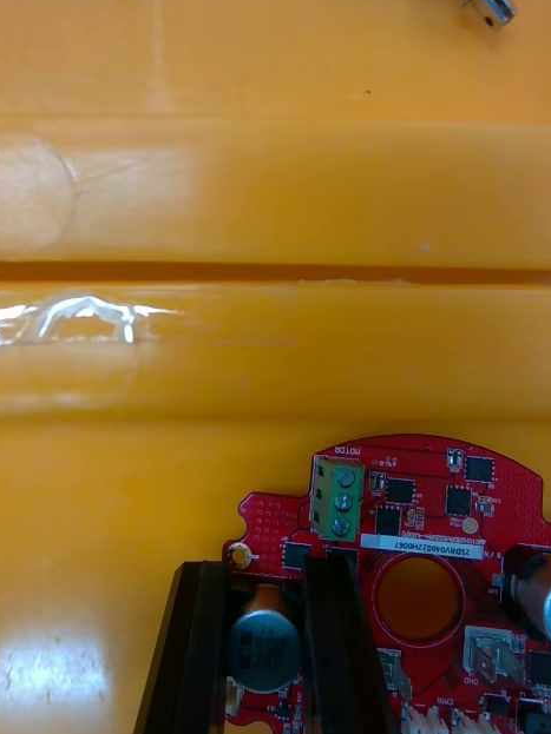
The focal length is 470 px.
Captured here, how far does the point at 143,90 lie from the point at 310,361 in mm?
92

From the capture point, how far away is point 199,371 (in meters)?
0.049

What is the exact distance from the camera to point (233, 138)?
47mm

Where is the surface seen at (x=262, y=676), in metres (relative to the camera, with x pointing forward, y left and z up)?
(0.087, 0.002, -0.058)

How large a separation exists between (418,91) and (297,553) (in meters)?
0.113

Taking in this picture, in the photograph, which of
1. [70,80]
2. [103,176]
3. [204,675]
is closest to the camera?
[103,176]

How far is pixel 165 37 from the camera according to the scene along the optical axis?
0.104 metres

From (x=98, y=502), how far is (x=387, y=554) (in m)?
0.071

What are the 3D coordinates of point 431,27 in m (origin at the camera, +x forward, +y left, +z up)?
(0.107, -0.037, 0.081)

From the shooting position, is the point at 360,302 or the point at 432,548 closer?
the point at 360,302

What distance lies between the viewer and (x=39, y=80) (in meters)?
0.104

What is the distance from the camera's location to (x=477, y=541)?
106 mm

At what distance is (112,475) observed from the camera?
0.115 metres

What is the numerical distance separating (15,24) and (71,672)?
0.159m

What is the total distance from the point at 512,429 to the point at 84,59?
0.138 metres

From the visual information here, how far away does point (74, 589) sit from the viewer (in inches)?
4.63

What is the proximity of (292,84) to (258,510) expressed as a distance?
3.99 inches

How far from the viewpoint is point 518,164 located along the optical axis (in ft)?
0.157

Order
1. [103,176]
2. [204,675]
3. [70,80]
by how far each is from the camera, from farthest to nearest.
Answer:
[70,80] → [204,675] → [103,176]

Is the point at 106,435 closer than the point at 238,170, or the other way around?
the point at 238,170

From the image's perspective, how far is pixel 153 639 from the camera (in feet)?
0.394

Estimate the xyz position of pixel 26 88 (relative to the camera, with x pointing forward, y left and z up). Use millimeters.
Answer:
(104, 58, 65)

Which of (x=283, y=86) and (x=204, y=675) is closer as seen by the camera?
(x=204, y=675)
